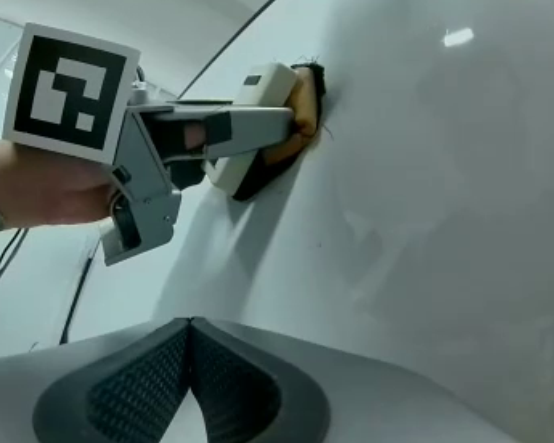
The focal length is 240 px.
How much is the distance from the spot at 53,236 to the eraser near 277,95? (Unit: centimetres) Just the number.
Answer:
130
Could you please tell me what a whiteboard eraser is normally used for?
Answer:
It is normally used for wiping marker writing off a whiteboard.
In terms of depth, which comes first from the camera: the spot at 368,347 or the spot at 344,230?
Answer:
spot at 368,347
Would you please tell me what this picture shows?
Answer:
A hand-held grey gripper is pressing a cream and dark eraser-like block against a glossy white surface, with another gripper's dark textured fingers in the foreground.
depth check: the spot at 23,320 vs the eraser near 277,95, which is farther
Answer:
spot at 23,320
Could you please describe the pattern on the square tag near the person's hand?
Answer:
It has a black and white blocky pattern, like a fiducial marker.
